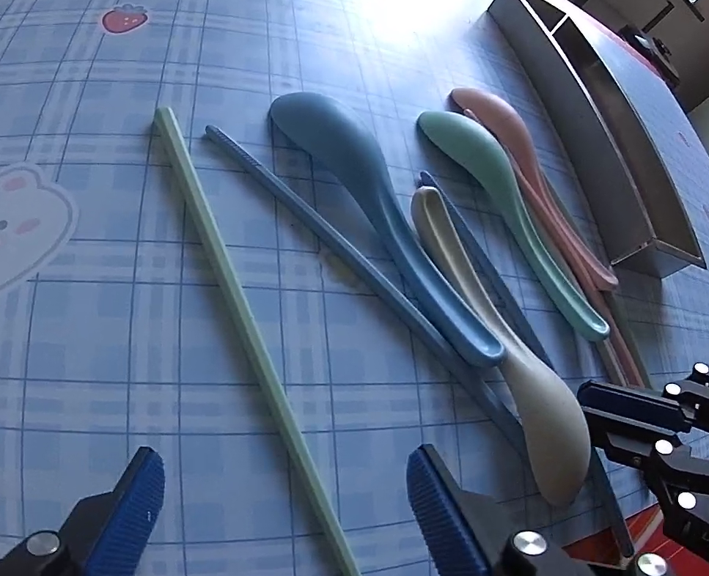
<question>Can you tell how far the pale green chopstick at column 243, row 327 is from the camera (mm)?</question>
<answer>Approx. 147 mm.</answer>
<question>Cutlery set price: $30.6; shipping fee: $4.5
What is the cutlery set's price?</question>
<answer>The cutlery set costs $30.6.</answer>
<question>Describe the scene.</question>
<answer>Several pastel spoons and chopsticks lie scattered on a blue plaid tablecloth. A long grey compartmented box sits at the upper right, and dark gripper parts show along the bottom and right edges.</answer>
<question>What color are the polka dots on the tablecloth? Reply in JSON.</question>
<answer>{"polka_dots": null, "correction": "The tablecloth has a plaid pattern, not polka dots."}</answer>
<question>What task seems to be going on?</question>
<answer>A gripper seems to be sorting or picking up spoons and chopsticks, perhaps to put them in the box.</answer>
<question>How far is pixel column 568, row 154 from me, looking through this camera (mm)?</question>
<answer>Approx. 294 mm.</answer>
